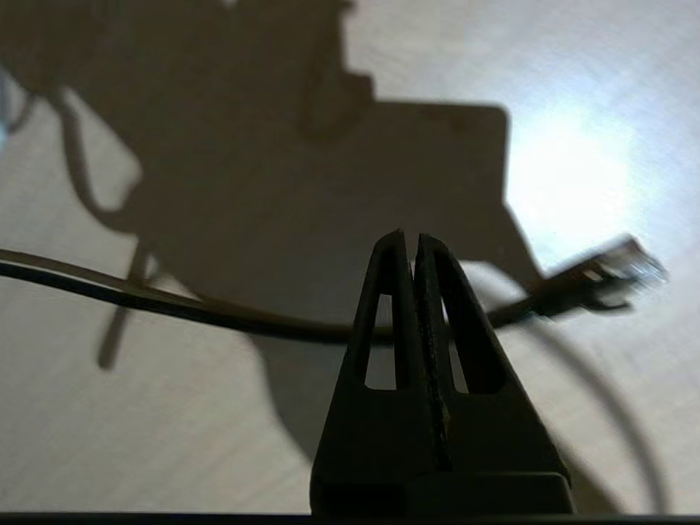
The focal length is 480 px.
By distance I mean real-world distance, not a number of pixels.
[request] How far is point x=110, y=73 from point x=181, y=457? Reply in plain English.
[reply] I get 17.5 cm.
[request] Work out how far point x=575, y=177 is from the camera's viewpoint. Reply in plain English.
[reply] Roughly 15.9 cm from the viewpoint.
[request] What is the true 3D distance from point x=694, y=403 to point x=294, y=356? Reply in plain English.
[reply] It comes to 15.8 cm.
